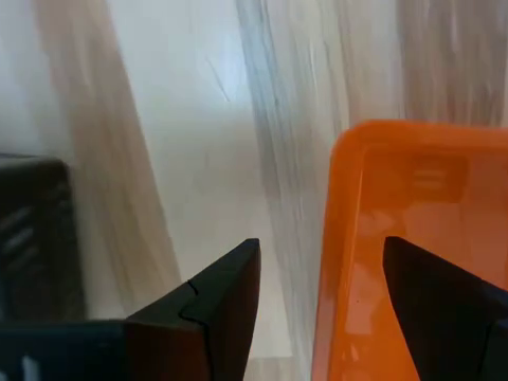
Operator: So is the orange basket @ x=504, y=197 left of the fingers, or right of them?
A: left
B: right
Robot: B
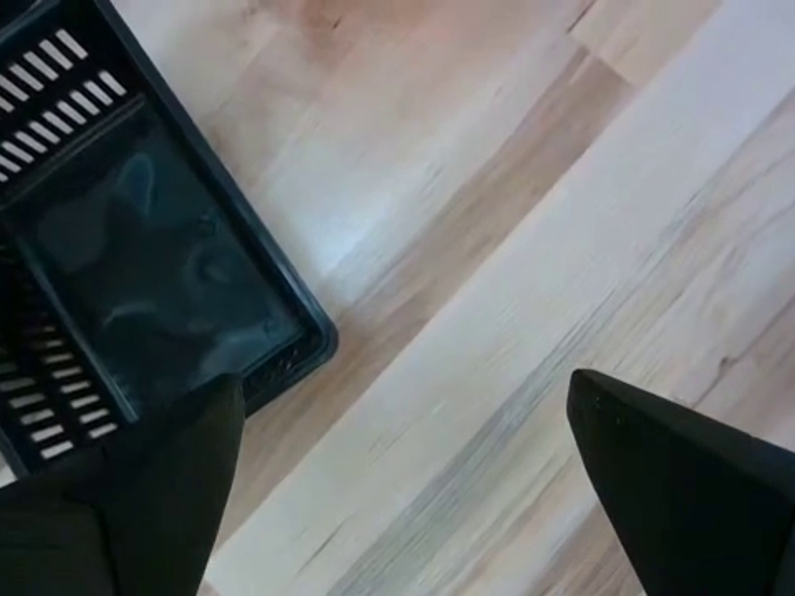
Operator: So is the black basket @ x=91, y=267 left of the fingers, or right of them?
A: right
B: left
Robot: B
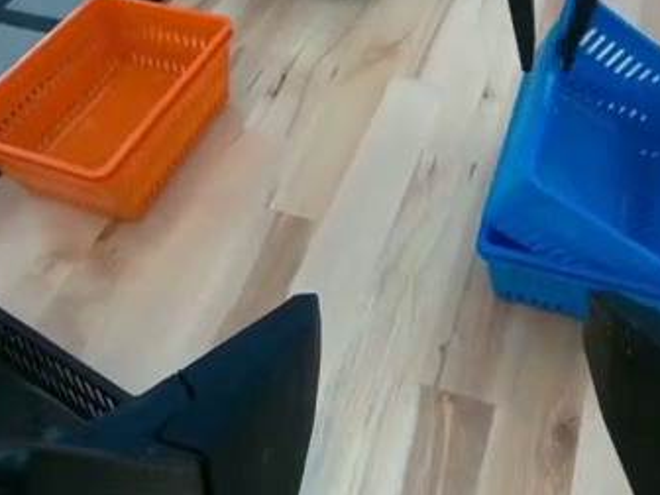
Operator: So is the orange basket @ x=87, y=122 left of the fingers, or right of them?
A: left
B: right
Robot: A
